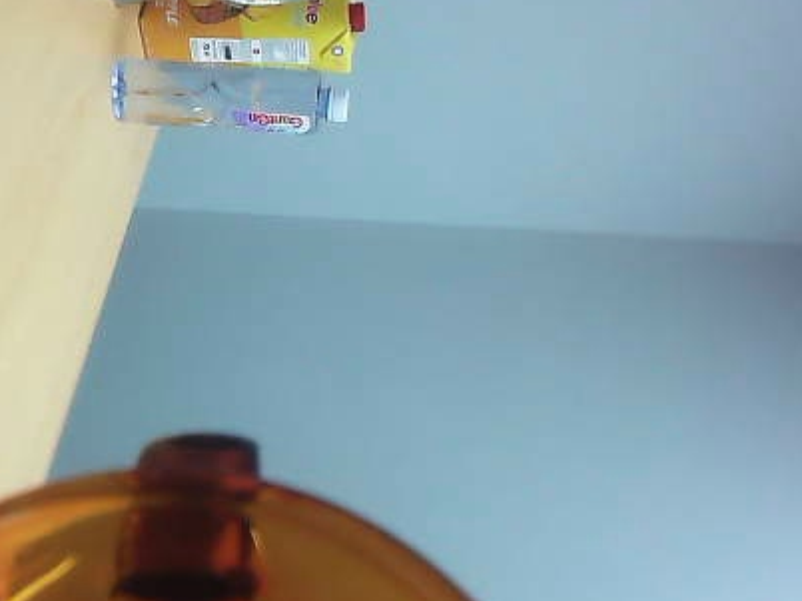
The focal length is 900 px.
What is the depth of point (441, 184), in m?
2.586
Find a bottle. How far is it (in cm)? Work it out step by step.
Pixel: (158, 92)
Edge pixels: (228, 126), (232, 66)
Span in pixels = sqrt((232 - 228)^2 + (126 - 66)^2) = 60 px
Actual span: about 6.2 cm
Distance from the camera = focal length * actual span / span in pixels = 900 * 6.2 / 60 = 93.0 cm
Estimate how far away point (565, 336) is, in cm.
243.6
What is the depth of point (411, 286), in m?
2.564
